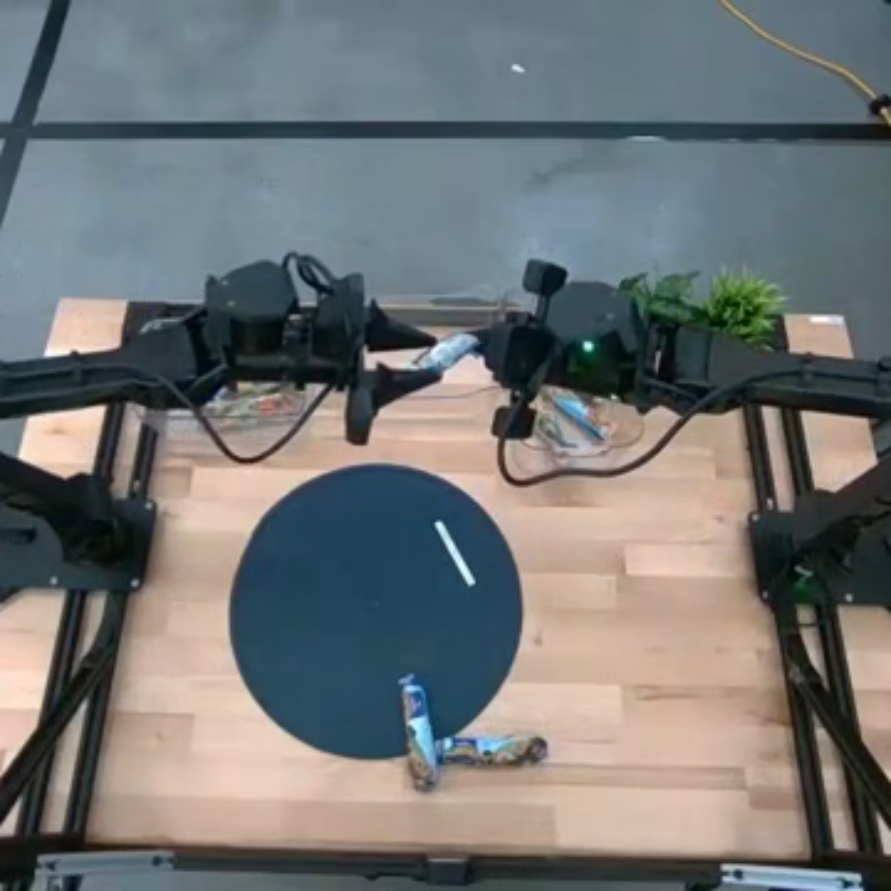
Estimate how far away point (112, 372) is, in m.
0.714
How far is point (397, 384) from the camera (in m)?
0.789
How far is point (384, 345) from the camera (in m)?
0.830
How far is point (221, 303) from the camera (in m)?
0.681
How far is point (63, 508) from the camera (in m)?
0.874
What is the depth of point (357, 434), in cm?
75.0
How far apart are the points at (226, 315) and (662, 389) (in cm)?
38.8
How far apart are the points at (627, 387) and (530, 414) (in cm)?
11.9
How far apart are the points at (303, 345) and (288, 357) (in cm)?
1.9
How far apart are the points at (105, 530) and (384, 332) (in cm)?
41.6
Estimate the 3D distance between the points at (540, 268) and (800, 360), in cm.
25.1
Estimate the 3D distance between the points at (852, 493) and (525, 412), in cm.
37.3
